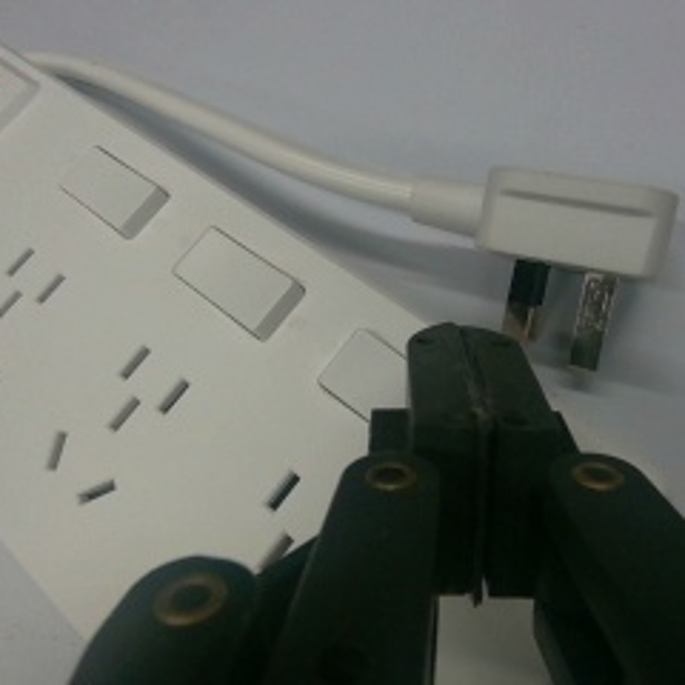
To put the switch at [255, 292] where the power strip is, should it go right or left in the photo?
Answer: left
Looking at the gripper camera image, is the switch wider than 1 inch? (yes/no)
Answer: no
